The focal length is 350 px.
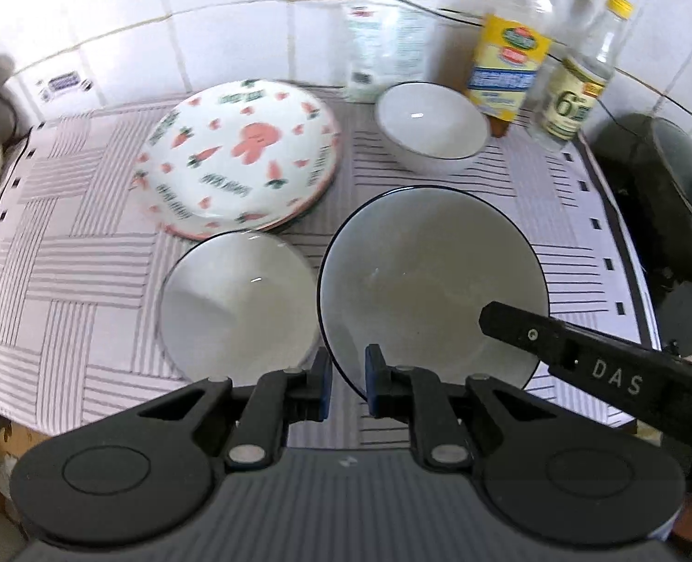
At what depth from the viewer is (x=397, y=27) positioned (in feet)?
0.98

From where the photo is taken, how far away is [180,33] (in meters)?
0.31

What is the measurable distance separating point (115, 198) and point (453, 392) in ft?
1.30

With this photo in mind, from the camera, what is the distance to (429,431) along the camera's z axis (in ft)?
0.22

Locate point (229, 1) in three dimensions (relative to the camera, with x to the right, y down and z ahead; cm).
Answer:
(-13.5, -32.2, 28.4)

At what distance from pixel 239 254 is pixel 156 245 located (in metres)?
0.12

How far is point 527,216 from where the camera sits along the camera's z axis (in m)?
0.35

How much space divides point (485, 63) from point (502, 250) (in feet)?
0.88

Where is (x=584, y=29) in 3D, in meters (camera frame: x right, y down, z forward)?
(0.283, -0.295, 0.249)

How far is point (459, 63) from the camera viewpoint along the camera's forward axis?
37.4 centimetres

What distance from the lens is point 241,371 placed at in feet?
0.82

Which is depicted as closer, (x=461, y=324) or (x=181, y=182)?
(x=461, y=324)

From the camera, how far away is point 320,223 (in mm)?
324

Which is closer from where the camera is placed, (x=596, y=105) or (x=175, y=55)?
(x=175, y=55)

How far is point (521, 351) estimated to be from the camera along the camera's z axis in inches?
6.34

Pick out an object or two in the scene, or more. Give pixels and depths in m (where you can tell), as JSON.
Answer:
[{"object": "carrot-print plates", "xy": [245, 155], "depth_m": 0.319}, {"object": "white packet", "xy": [379, 48], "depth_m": 0.316}, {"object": "dark lidded wok", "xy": [666, 210]}]

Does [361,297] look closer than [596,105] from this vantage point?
Yes

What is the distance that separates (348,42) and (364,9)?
0.05 m
